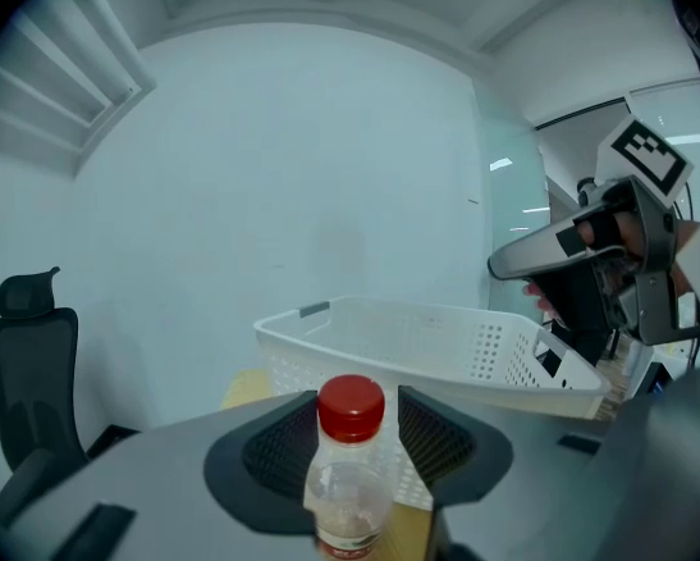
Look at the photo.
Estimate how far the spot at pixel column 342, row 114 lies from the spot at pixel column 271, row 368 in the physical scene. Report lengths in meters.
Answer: 1.030 m.
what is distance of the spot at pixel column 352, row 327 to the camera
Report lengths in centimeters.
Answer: 41.5 cm.
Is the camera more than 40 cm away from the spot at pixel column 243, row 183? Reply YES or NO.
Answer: YES.
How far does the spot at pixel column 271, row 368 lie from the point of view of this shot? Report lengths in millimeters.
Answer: 201 mm.
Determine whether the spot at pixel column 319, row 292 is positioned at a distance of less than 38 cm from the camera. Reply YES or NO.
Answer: NO.
